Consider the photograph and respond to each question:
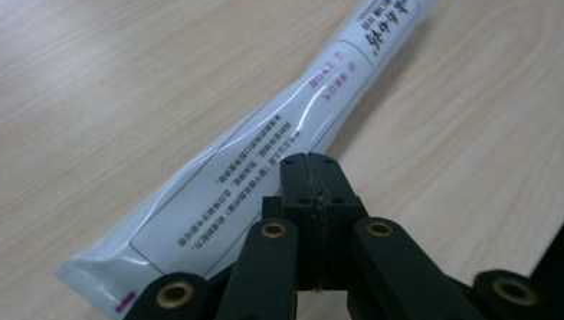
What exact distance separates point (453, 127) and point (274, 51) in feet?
0.302

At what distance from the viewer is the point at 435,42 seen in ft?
0.522

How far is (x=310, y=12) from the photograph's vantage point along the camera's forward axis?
0.172 m

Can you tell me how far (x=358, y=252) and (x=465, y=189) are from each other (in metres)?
0.077

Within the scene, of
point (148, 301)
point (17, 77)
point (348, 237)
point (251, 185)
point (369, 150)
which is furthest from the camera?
point (17, 77)

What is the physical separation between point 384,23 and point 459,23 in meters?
0.059

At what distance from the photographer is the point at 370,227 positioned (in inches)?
2.78

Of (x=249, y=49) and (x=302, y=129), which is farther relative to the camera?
(x=249, y=49)

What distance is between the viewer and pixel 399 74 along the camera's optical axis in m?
0.149

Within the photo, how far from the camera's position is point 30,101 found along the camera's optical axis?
14.7 cm

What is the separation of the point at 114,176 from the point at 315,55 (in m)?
0.108

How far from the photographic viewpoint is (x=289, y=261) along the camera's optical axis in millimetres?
60

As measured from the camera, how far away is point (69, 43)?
0.542 ft

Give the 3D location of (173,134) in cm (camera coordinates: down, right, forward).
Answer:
(-1.1, -4.7, 13.6)

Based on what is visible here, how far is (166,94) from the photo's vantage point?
14.7 centimetres

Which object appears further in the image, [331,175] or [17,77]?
[17,77]

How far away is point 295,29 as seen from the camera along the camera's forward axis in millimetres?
166

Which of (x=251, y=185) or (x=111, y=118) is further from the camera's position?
(x=111, y=118)

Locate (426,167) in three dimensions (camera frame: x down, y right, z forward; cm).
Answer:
(0.3, 5.8, 12.5)

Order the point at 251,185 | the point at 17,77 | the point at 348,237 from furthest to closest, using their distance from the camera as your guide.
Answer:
the point at 17,77
the point at 251,185
the point at 348,237

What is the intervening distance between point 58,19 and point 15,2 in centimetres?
3.5

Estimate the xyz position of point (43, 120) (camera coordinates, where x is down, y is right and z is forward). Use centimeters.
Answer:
(-1.8, -10.9, 14.1)
